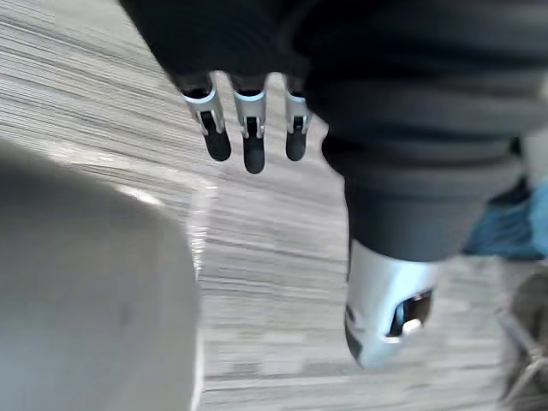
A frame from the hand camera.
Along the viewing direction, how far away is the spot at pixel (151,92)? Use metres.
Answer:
0.571 metres.
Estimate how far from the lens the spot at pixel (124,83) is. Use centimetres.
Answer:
55.0 centimetres.
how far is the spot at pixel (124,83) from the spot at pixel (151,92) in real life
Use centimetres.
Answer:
5.4 centimetres.
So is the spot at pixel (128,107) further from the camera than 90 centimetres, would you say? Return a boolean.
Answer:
False
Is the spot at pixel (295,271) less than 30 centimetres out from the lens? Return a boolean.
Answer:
False
